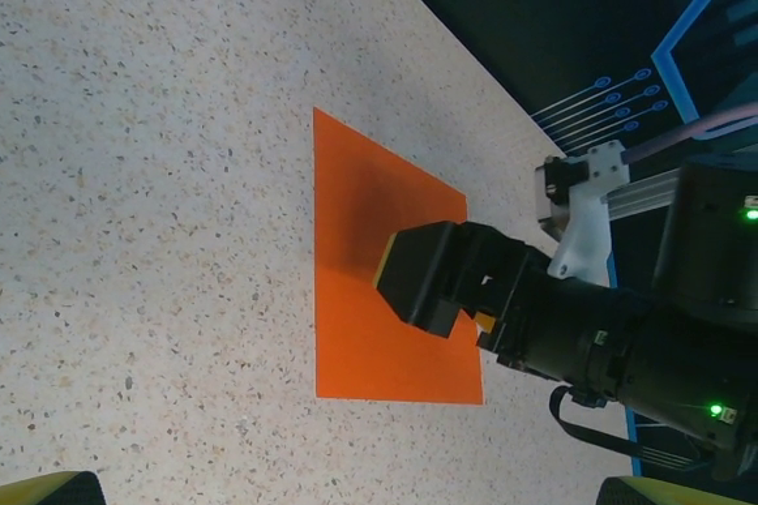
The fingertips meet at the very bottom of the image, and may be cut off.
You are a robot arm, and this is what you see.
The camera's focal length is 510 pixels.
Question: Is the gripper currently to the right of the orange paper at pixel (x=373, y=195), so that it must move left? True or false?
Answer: false

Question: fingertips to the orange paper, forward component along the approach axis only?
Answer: roughly 311 mm

